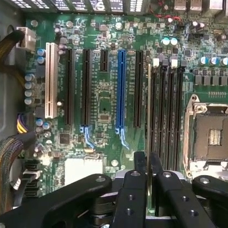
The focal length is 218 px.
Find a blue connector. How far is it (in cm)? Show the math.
Location: (121, 87)
Opposite edges: (119, 50), (122, 145)
Span in pixels = sqrt((122 - 119)^2 + (145 - 50)^2) = 95 px
Physical span ≈ 10.7 cm
Depth = focal length * physical span / span in pixels = 218 * 10.7 / 95 = 24.6 cm
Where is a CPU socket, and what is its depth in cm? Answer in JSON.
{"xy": [216, 137], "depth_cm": 26.1}
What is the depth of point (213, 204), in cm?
9.9
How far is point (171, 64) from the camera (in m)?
0.250
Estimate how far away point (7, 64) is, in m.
0.233
